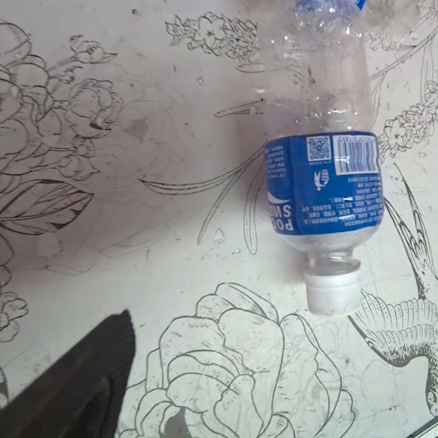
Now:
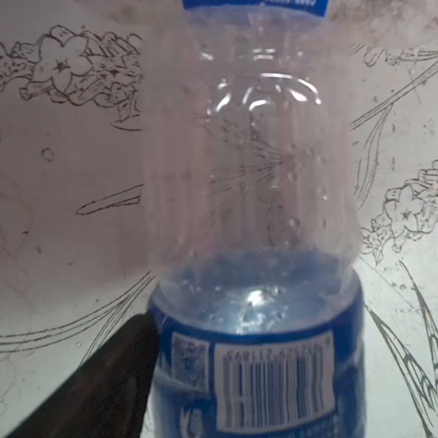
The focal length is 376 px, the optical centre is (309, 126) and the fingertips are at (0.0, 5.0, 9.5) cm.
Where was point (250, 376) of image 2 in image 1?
[349, 148]
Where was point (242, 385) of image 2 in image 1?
[346, 152]
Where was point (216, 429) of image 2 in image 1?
[335, 175]
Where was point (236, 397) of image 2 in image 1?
[343, 158]
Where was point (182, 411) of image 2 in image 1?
[315, 173]
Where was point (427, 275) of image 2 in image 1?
[410, 173]
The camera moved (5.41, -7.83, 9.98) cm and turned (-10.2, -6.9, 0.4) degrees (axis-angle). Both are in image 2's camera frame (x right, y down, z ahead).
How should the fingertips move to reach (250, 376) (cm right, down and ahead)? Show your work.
In image 1: (349, 148)
Lens distortion: small
Corrected for the turn = (349, 148) rotated by (10.2, 6.9, -0.4) degrees = (396, 80)
Shift in y = 80 - 376 = -296 px
Pixels from centre = 80 - 126 = -46 px
Depth = (focal length · move down - pixels from centre · move ahead) / shift = (376 · (-7.83) - (-46) · 9.98) / (-296) = (-2944.08 - (-459.08)) / (-296) = -2485 / (-296) = 8.4 cm
Right of the camera ≈ -1.3 cm
Down from the camera ≈ 5.2 cm
From the fingertips = (right, down, depth) - fingertips = (-1.3, 5.2, 8.4) - (0.0, 5.0, 9.5) = (-1.3, 0.2, -1.1) cm
Would closing now pinch that exact spot? yes
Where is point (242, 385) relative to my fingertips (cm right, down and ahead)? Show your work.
In image 1: (346, 152)
Lens distortion: small
Corrected for the turn = (346, 152) rotated by (10.2, 6.9, -0.4) degrees = (393, 84)
Shift in y = 84 - 385 = -301 px
Pixels from centre = 84 - 126 = -42 px
Depth = (focal length · move down - pixels from centre · move ahead) / shift = (376 · (-7.83) - (-42) · 9.98) / (-301) = (-2944.08 - (-419.16)) / (-301) = -2524.92 / (-301) = 8.4 cm
Right of the camera ≈ -1.5 cm
Down from the camera ≈ 5.4 cm
From the fingertips = (right, down, depth) - fingertips = (-1.5, 5.4, 8.4) - (0.0, 5.0, 9.5) = (-1.5, 0.4, -1.1) cm
Would closing now pinch that exact spot? yes
